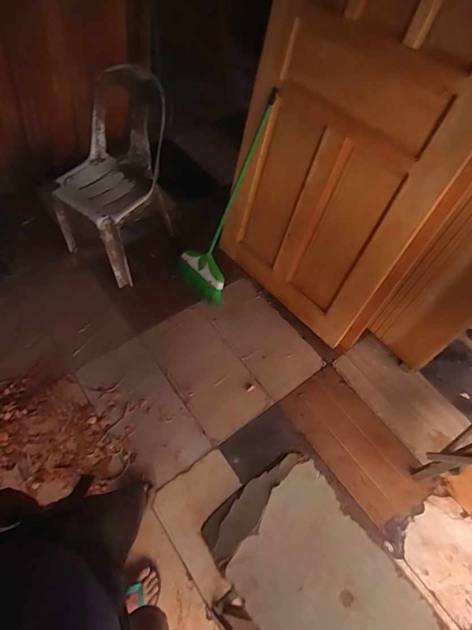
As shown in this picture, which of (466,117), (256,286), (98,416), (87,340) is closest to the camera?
(466,117)

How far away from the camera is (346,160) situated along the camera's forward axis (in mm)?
1279

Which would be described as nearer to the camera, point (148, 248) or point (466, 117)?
point (466, 117)

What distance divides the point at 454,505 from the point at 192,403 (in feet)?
3.418

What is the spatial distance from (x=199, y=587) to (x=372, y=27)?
5.796 ft

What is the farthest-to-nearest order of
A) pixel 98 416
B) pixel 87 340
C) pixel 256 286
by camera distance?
pixel 256 286, pixel 87 340, pixel 98 416

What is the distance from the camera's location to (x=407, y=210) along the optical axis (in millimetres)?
1164

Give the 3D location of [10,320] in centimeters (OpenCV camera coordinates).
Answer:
(-96.4, 2.5, 158.8)

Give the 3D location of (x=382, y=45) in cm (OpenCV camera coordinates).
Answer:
(42.3, -77.7, 107.2)

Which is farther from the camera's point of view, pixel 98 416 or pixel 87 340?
pixel 87 340

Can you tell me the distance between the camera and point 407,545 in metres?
1.300

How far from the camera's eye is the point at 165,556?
1.212 meters

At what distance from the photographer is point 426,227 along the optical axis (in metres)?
1.185

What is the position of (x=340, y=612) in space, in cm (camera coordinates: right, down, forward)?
(13.4, 38.3, 47.9)

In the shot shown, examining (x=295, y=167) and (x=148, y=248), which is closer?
(x=295, y=167)

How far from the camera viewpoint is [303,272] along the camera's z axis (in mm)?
1622

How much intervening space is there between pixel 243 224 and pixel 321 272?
45.5 cm

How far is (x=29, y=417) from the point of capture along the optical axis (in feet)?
4.576

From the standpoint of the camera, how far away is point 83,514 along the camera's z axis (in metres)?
0.679

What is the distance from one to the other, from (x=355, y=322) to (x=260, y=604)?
120.7cm

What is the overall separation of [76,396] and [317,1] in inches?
61.72

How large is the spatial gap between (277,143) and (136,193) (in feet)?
2.041

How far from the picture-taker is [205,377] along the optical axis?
5.122 ft
